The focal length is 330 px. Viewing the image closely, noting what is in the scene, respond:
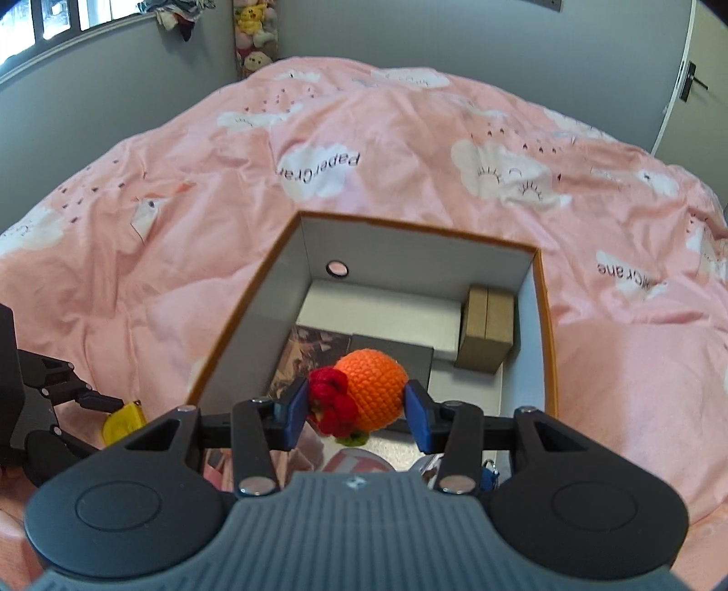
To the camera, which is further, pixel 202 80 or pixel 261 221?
pixel 202 80

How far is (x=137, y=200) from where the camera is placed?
1.410ft

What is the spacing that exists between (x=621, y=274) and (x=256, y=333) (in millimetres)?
478

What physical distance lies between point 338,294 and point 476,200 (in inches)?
11.00

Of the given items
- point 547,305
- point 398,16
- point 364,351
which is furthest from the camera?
point 398,16

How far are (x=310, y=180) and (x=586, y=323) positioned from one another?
42.8 cm

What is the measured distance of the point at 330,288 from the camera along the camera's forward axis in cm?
34.8

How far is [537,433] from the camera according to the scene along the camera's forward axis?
7.5 centimetres

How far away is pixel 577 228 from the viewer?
45.2 centimetres

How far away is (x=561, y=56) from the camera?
3.859ft

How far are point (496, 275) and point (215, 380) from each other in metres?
0.246

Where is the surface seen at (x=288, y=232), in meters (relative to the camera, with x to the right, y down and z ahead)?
(-0.059, -0.063, 0.282)

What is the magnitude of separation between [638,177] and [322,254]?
2.951 feet

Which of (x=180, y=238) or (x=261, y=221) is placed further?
(x=261, y=221)

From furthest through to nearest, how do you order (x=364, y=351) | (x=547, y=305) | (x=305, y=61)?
(x=305, y=61) > (x=547, y=305) > (x=364, y=351)

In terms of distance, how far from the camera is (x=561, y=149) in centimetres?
57.3

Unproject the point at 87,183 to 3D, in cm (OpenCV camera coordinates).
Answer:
(-48.1, -21.9, 43.4)

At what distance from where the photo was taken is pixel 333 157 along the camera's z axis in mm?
478

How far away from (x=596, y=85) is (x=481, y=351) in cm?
192.0

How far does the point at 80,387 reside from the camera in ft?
0.736

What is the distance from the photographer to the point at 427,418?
0.340 ft

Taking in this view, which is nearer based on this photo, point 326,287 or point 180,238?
point 326,287

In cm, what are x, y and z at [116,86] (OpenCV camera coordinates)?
(-109.1, -99.6, 99.9)
